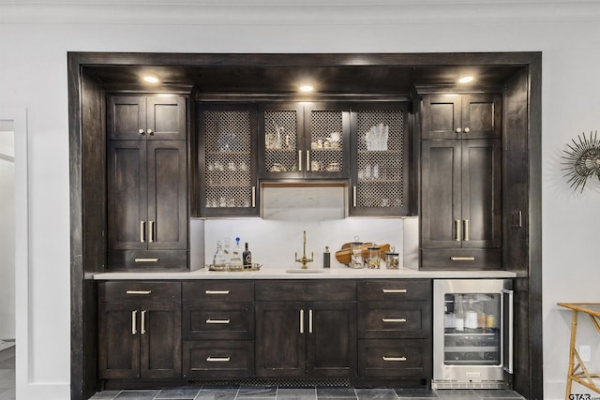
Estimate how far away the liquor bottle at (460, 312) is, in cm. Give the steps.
Edges: (459, 294), (459, 331)
True size: about 28.2 cm
Size in the image = 331 - 294 = 37 px
Focal length: about 410 px
Distance from the camera = focal length * true size / size in the image = 410 * 28.2 / 37 = 312.5 cm
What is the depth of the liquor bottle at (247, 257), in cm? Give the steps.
Edges: (247, 242), (247, 269)
True size: about 23.7 cm
Size in the image = 269 - 242 = 27 px
Distance from the camera = focal length * true size / size in the image = 410 * 23.7 / 27 = 359.9 cm
